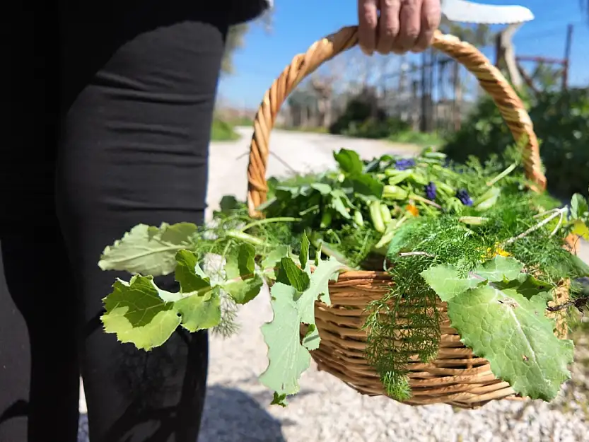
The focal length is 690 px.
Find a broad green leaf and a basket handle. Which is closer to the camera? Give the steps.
Broad green leaf: at (513, 339), depth ≈ 52.1 cm
Basket handle: at (347, 42), depth ≈ 75.3 cm
Compare the depths: 52.1 < 75.3
Closer: broad green leaf
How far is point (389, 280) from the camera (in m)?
0.604
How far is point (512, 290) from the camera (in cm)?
54.4
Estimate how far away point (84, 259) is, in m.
0.676
